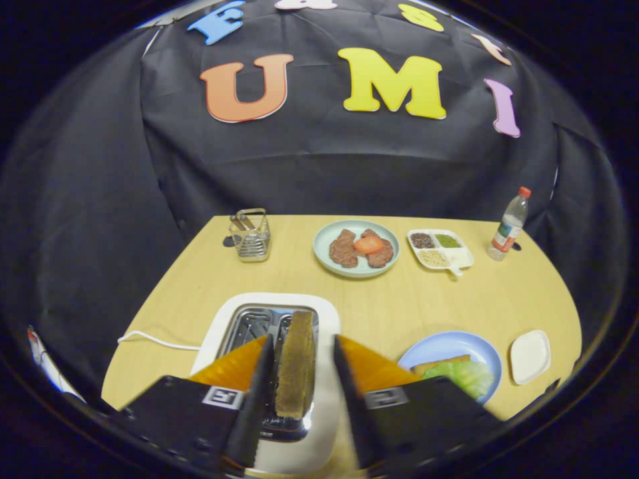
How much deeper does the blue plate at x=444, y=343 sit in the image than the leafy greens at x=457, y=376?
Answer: ~6.9 cm
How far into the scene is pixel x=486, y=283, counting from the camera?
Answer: ~38.9 cm
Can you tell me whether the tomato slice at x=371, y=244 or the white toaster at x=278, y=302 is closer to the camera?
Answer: The white toaster
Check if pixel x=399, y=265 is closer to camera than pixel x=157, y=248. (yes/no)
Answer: Yes
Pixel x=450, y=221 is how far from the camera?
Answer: ~62.1 cm
